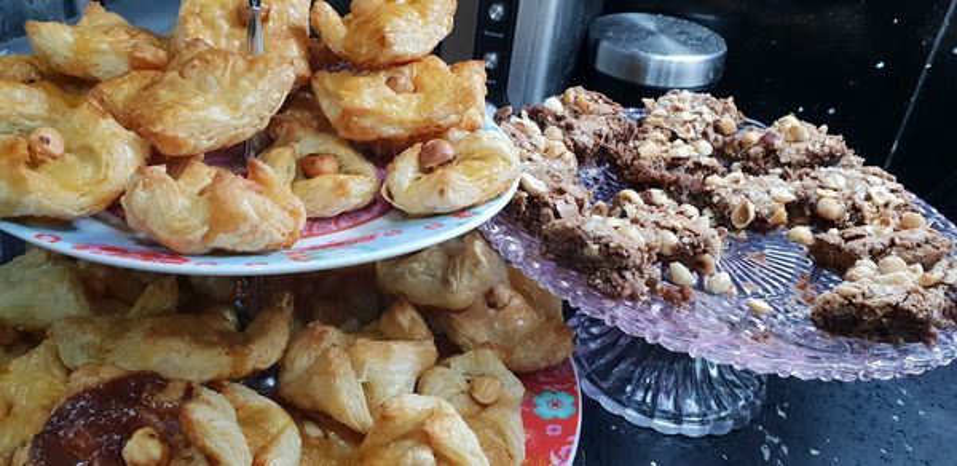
What's the physical length of the nut bar at (788, 147) in cm? Leave out the unit. Answer: 7.6
How long is the golden brown pastry at (177, 342) please in cm? Leave out the unit. Answer: 9.7
Is the glass pedestal stand at (662, 383) farther from the camera than the jam filled pastry at (200, 99), or is it the other way around? Answer: glass pedestal stand
Compare the depth of the golden brown pastry at (177, 342) and the nut bar at (788, 147); which is closer to the camera? Answer: golden brown pastry
